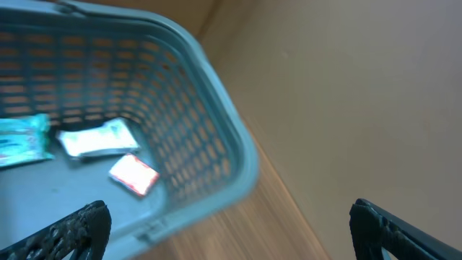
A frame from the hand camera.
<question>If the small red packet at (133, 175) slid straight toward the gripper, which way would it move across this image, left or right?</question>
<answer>right</answer>
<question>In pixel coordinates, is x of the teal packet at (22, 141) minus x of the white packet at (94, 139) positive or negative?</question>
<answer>negative</answer>
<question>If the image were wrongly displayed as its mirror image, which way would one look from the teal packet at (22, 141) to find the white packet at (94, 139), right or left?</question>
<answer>left</answer>
